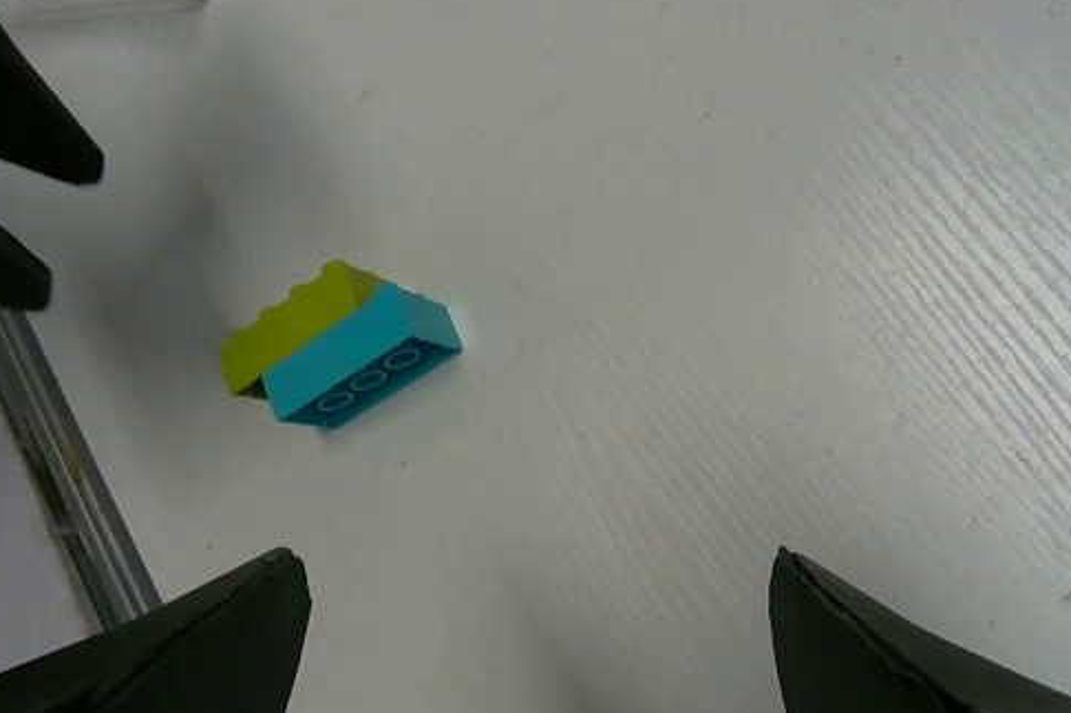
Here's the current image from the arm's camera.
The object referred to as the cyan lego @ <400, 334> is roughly 6.9 cm long.
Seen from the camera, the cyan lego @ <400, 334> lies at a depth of 28.6 cm.
